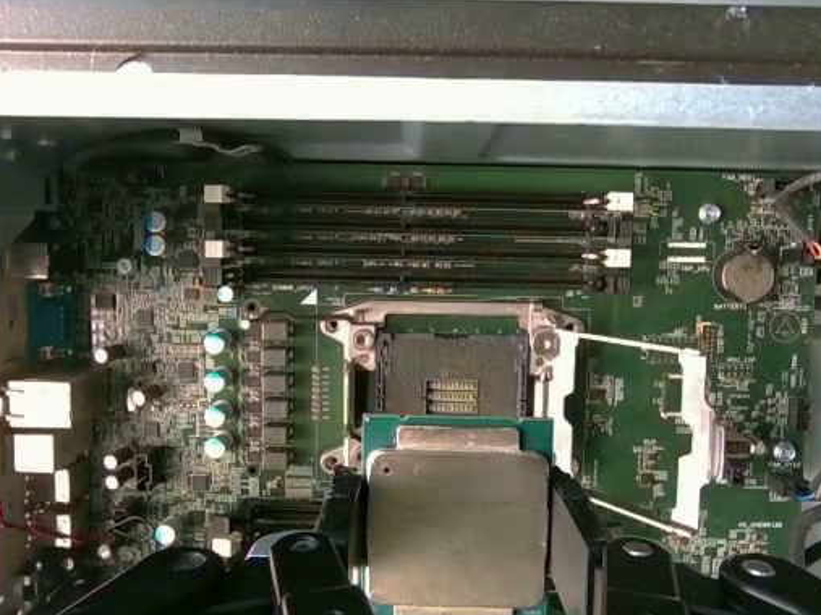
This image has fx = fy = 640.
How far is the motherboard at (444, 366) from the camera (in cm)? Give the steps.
Actual size ~ 28.2 cm
Edges: (102, 364), (806, 370)
Apparent size = sqrt((806 - 102)**2 + (370 - 364)**2) = 704 px
Depth = focal length * actual size / apparent size = 640 * 28.2 / 704 = 25.6 cm
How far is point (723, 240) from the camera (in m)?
0.251
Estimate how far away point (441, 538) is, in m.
0.149
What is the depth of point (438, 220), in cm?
24.8
